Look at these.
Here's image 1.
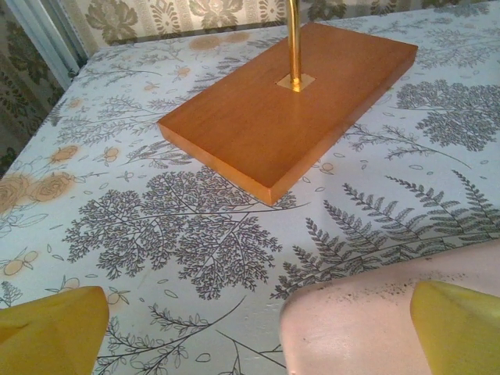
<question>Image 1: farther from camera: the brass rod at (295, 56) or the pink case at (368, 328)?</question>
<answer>The brass rod</answer>
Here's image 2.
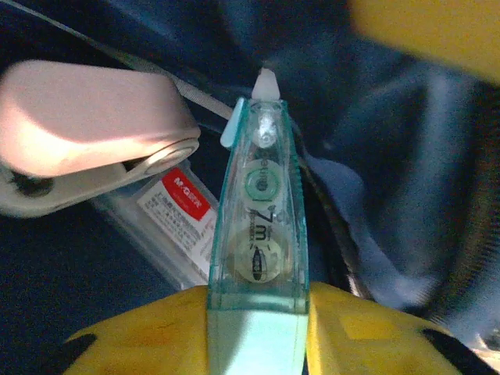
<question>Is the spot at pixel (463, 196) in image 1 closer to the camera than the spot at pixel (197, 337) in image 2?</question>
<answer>No</answer>
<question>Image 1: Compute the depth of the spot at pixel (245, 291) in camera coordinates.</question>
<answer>About 6.4 inches</answer>
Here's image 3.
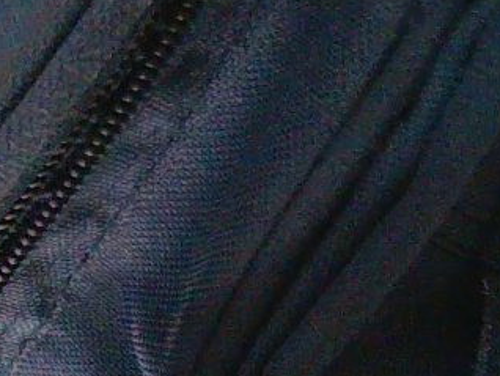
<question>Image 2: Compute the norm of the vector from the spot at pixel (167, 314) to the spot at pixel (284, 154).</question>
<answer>About 2.1 inches</answer>
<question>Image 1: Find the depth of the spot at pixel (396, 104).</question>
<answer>About 9.8 inches</answer>
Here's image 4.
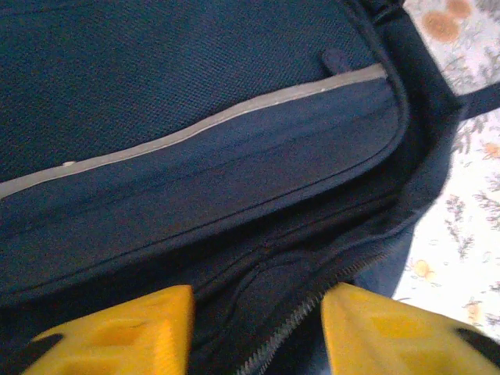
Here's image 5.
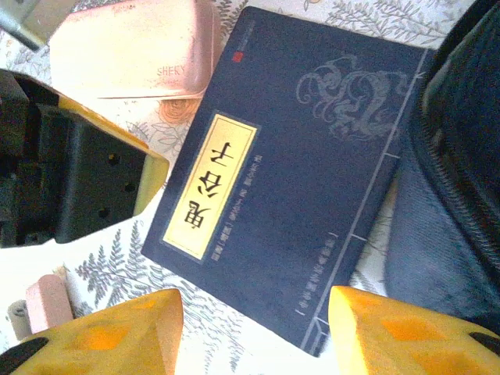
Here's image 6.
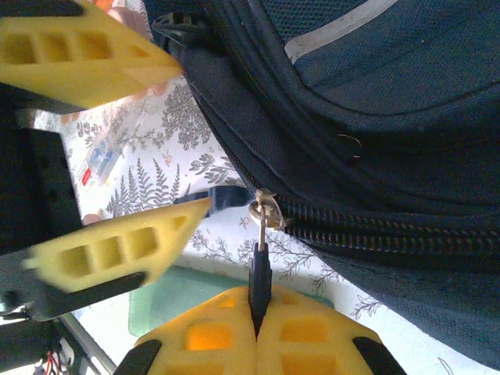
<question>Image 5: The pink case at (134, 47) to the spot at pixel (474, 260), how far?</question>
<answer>About 9.5 inches</answer>
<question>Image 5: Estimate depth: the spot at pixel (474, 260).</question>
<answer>About 4.0 inches</answer>
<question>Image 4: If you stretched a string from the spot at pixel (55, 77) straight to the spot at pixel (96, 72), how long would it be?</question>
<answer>About 0.8 inches</answer>
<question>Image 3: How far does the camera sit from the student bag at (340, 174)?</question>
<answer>About 3.5 inches</answer>
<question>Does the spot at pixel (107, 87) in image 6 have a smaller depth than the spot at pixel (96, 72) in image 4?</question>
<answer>Yes</answer>
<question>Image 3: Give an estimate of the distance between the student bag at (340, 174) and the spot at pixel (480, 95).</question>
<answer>About 0.9 inches</answer>
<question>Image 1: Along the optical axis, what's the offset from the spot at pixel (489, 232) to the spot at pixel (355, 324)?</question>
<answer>About -2.6 inches</answer>
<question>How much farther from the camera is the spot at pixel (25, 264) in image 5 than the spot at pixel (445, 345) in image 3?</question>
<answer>6.8 inches</answer>
